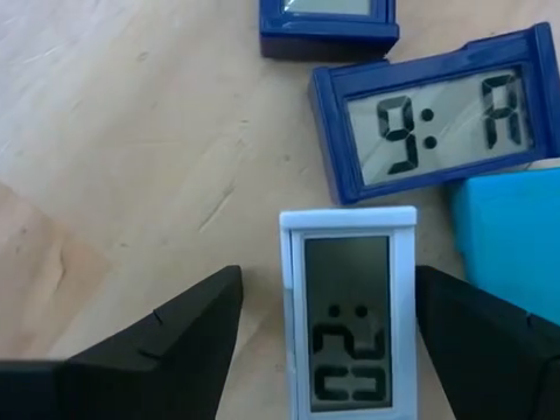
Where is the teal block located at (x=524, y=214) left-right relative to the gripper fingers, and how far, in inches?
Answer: Right 1.9 inches
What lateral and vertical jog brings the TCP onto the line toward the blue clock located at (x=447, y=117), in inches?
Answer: Right 1.1 inches, then up 1.8 inches
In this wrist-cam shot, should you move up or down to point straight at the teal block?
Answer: Up
